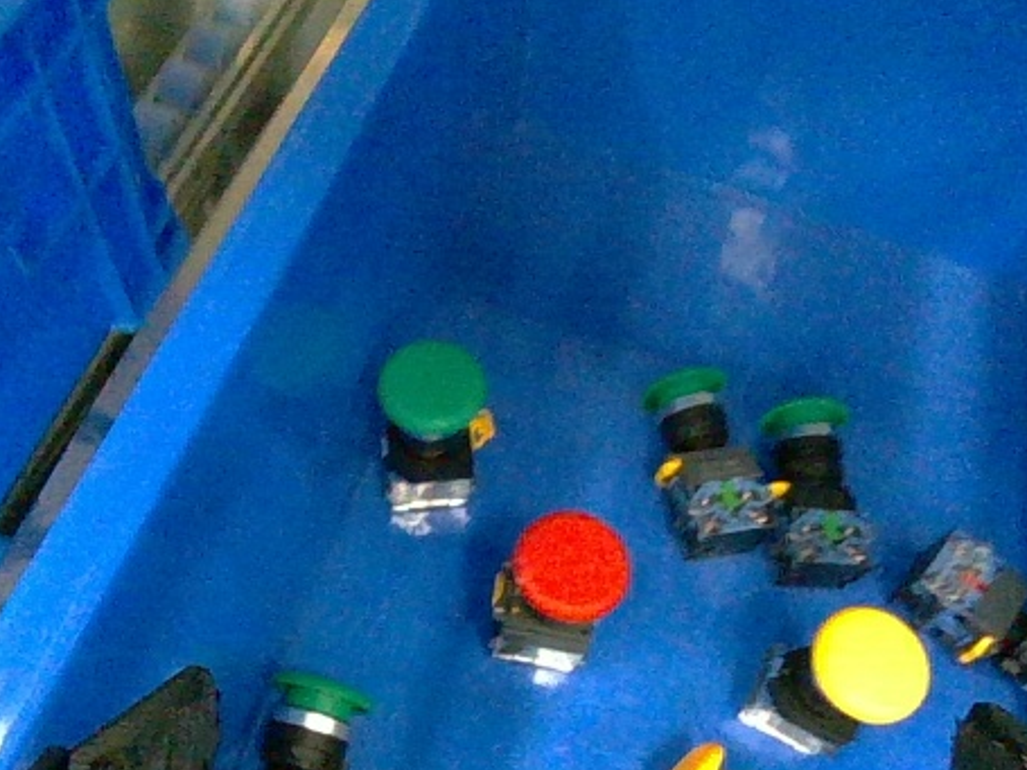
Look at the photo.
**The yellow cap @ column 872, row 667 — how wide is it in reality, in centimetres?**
~3.8cm

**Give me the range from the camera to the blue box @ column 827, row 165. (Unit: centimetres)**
~45.0cm

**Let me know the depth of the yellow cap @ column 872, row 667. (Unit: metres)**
~0.288m

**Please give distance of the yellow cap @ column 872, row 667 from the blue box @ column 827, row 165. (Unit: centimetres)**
~28.0cm

